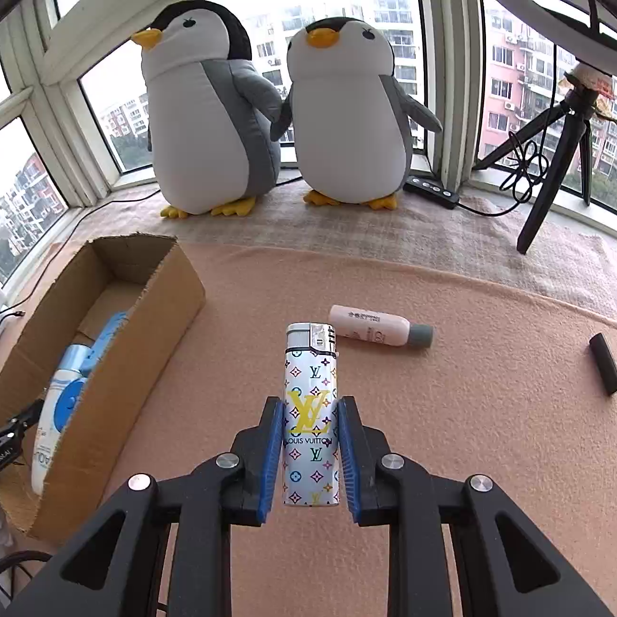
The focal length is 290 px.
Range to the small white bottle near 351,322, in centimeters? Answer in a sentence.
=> The range from the camera to the small white bottle near 351,322 is 19.2 centimeters.
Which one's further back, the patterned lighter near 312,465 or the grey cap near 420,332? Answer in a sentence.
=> In terms of distance to the camera, between the patterned lighter near 312,465 and the grey cap near 420,332 the larger belongs to the grey cap.
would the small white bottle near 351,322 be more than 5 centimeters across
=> No
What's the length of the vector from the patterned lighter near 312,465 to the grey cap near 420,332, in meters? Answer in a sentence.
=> The Euclidean distance from the patterned lighter near 312,465 to the grey cap near 420,332 measures 0.119 meters.
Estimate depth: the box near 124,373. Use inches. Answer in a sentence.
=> The distance between the lens and the box near 124,373 is 6.7 inches.
